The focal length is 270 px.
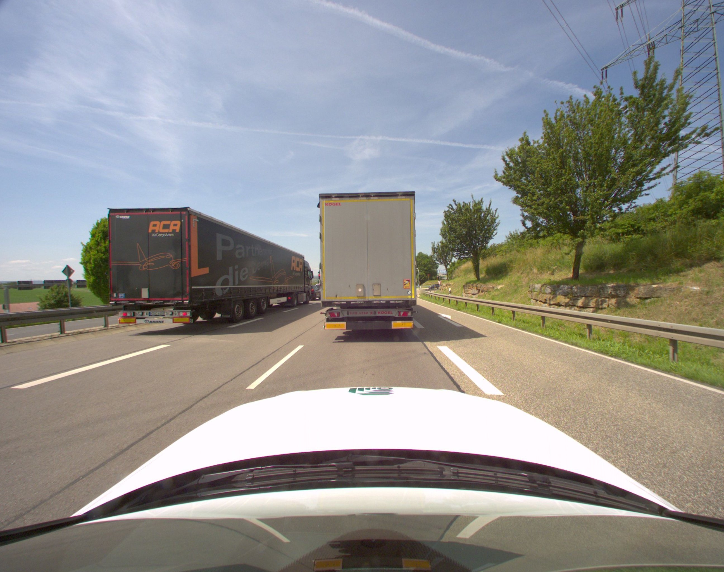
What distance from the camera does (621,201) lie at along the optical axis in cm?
923

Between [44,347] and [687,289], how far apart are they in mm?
17985

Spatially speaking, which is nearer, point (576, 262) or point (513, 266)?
point (576, 262)

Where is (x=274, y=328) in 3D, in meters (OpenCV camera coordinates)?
(-3.36, 1.57, 9.82)

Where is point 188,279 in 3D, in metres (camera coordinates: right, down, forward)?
(-5.60, -0.15, 8.48)

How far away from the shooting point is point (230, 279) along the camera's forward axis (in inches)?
424

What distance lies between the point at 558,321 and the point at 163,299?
13656 mm

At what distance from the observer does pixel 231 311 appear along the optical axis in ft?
35.8

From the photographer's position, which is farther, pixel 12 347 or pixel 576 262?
pixel 576 262

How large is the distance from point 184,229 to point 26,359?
14.4 feet

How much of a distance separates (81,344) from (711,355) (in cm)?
1511

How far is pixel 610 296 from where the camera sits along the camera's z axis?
9711mm

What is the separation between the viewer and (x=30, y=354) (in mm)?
6395

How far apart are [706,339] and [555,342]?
2.67 m

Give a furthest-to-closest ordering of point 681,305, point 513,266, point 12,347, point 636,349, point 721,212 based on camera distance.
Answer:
1. point 513,266
2. point 721,212
3. point 681,305
4. point 12,347
5. point 636,349

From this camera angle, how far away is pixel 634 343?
6.81 metres

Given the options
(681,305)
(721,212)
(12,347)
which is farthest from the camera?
(721,212)

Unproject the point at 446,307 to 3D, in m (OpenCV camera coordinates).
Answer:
(5.39, 1.57, 18.44)

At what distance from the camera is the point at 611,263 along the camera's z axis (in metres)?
12.4

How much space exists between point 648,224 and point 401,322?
44.6 feet

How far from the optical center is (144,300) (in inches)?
332

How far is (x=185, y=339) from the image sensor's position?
8245 millimetres

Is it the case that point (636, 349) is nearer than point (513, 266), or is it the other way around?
point (636, 349)
